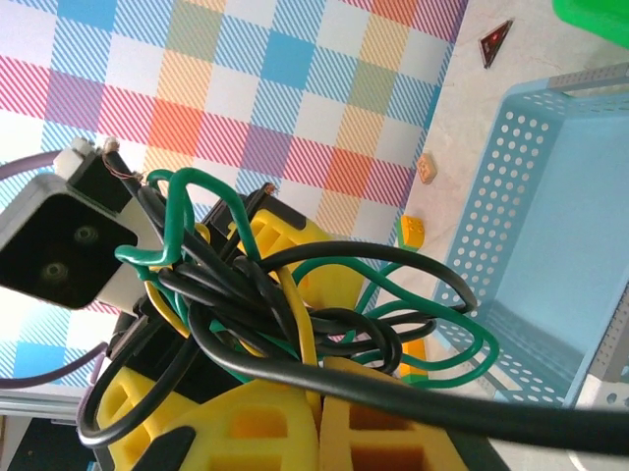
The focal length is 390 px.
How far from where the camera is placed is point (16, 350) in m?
0.760

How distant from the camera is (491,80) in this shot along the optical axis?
0.588 meters

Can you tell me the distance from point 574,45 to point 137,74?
666mm

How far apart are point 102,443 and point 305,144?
0.702 meters

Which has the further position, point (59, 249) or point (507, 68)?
point (507, 68)

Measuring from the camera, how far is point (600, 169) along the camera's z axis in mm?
385

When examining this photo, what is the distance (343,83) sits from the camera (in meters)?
0.757

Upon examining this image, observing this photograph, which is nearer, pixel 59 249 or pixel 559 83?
pixel 59 249

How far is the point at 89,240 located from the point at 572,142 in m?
0.475

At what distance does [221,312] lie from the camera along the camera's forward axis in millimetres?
102

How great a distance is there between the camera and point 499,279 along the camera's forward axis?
1.574 ft

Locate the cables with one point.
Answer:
(295, 314)

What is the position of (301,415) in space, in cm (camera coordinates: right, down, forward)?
(-0.1, 3.1, 6.6)

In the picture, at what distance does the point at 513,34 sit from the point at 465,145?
0.552 ft

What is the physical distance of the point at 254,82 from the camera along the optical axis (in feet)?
2.379

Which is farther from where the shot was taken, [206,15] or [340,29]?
[340,29]

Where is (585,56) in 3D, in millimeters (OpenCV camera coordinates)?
(312, -205, 434)

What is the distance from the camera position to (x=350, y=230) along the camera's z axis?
83.2cm
